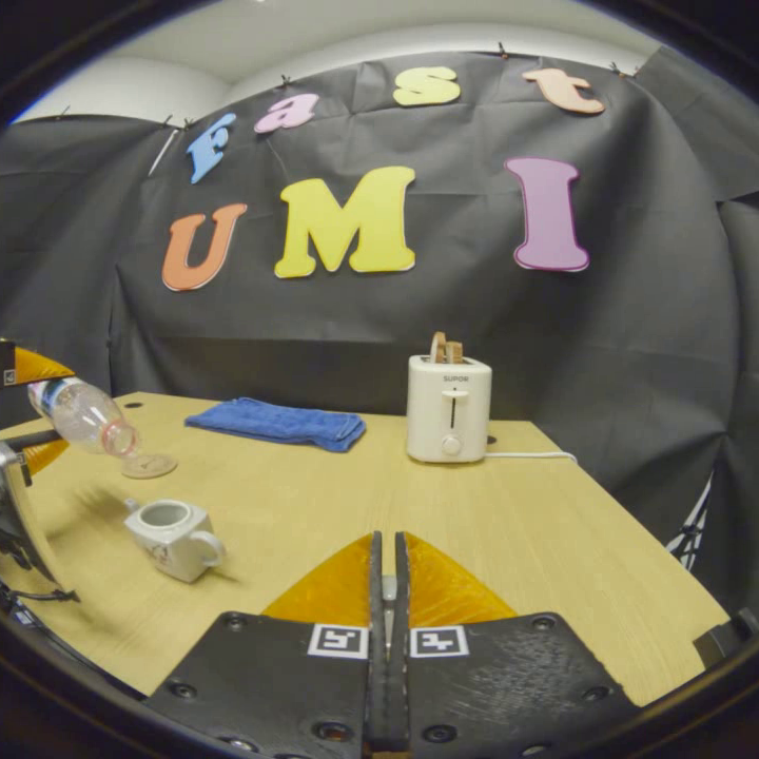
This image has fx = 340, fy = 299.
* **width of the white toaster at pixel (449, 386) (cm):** 12.6
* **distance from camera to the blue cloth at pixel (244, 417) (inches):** 25.1
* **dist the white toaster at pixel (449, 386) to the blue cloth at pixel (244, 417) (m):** 0.424
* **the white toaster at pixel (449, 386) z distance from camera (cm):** 48.6
